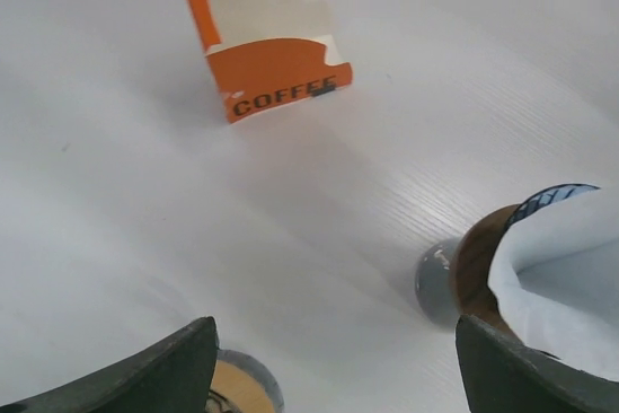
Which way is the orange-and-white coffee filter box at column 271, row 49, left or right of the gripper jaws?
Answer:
left
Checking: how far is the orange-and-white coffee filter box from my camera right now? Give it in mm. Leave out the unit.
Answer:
319
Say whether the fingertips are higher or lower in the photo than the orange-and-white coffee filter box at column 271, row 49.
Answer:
lower
